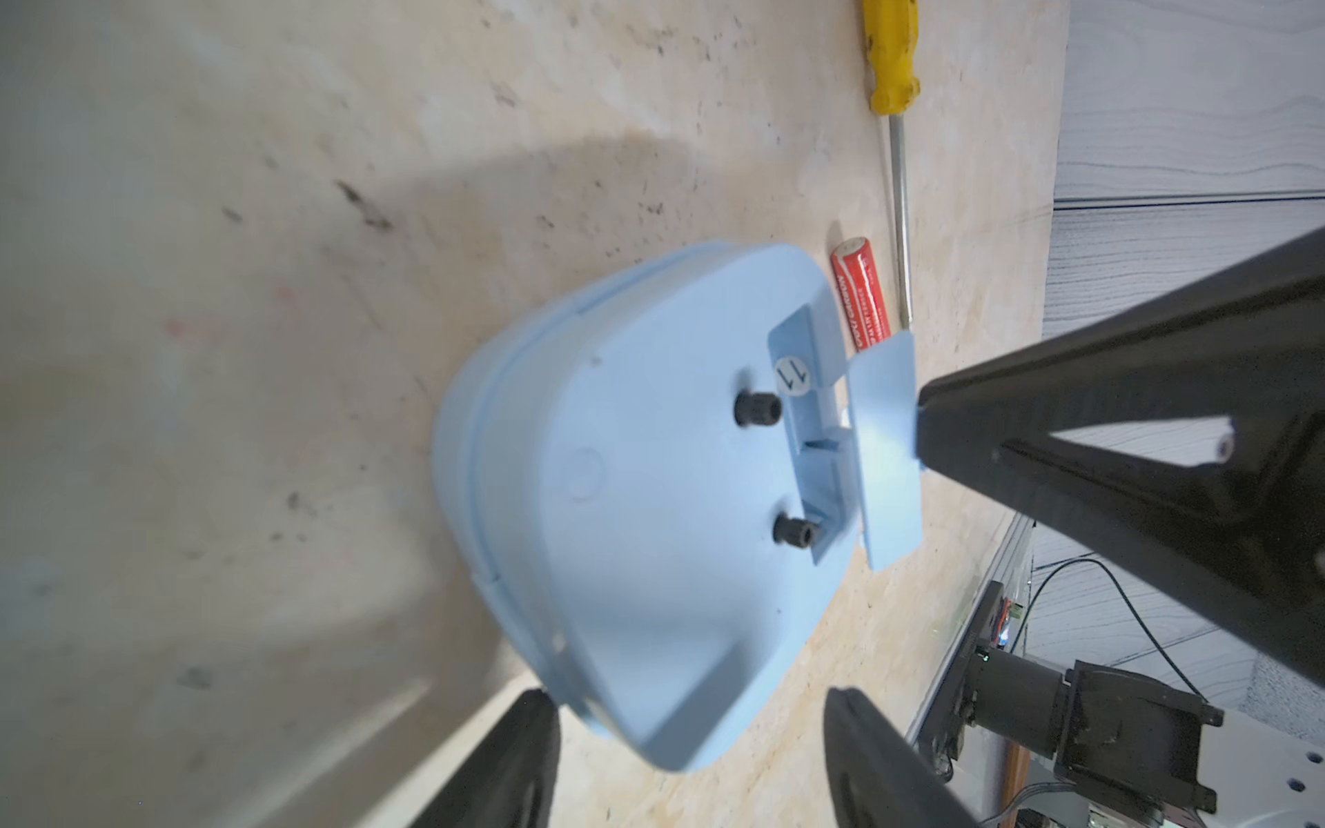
Q1. How big is the thin blue battery cover along its longest side? I need it in centimetres.
A1. 4.7 cm or so.

Q2. Out of the yellow-handled screwdriver and the thin blue battery cover, which one is the farther away?
A2. The yellow-handled screwdriver is further.

